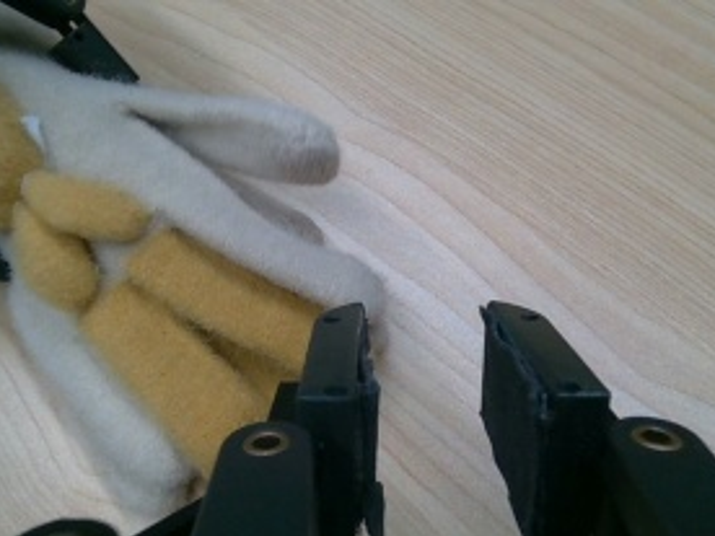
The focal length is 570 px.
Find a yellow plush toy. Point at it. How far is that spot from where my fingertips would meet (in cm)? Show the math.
Where the fingertips would meet: pixel (421, 343), depth ≈ 11.2 cm
Yellow plush toy: pixel (169, 293), depth ≈ 14.5 cm
Ahead = object depth − fingertip depth = 14.5 − 11.2 = 3.3 cm
Right of the fingertips ≈ -6.2 cm
Down from the fingertips ≈ -1.1 cm
Total distance = √(ahead² + right² + down²) = √(3.3² + (-6.2)² + (-1.1)²) = 7.1 cm
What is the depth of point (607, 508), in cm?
7.1
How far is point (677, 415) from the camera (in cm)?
15.8
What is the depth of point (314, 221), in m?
0.19
